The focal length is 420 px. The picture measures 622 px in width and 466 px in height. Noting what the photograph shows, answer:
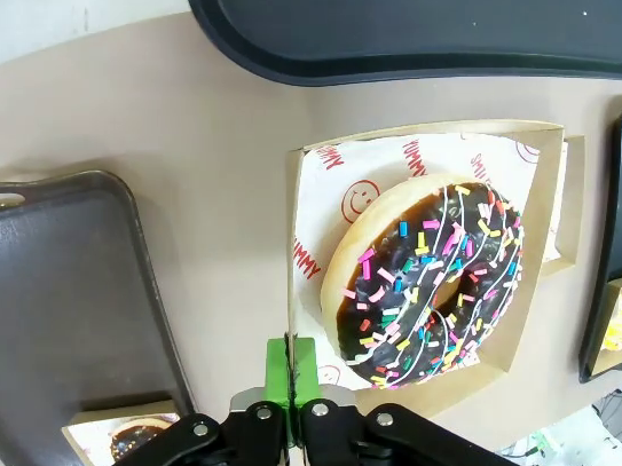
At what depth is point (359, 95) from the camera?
0.321 m

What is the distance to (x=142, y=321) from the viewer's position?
13.46 inches

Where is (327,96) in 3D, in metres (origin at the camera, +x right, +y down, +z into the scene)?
(0.013, -0.107, 0.316)

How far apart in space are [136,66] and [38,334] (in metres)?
0.259

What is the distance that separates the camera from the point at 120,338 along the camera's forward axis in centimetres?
34.3

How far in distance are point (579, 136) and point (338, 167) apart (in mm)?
352

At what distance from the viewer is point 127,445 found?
0.354m

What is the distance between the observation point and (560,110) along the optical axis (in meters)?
0.361

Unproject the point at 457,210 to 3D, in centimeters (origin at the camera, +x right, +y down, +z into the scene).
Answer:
(5.3, -0.8, 14.4)

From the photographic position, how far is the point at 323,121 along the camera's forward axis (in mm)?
323

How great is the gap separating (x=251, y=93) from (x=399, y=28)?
0.427ft

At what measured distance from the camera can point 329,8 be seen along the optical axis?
28.7cm

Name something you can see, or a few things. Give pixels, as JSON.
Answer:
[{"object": "box", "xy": [541, 251]}]

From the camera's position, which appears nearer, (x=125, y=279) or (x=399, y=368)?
(x=399, y=368)

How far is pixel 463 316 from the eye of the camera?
6.39 inches

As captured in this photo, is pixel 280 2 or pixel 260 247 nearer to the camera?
pixel 280 2

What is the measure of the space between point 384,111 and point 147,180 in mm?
199

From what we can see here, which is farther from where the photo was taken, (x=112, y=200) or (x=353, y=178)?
(x=112, y=200)
